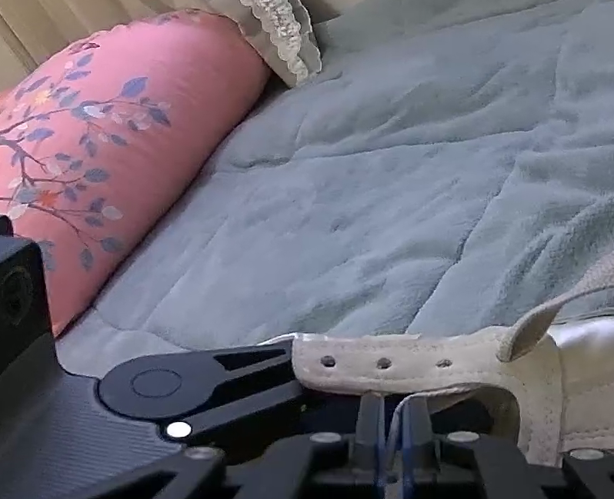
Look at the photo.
Prompt: Now determine: the surface at (312, 384) or the surface at (175, 150), which is farther from the camera?
Response: The surface at (175, 150)

Prompt: I want to know how far the surface at (37, 326) is from the surface at (175, 150). Say it as you would aloud.
Response: Seventy-one centimetres

Prompt: Depth check: is the surface at (37, 326) in front of the surface at (283, 308) from the camera's point of view?
Response: Yes

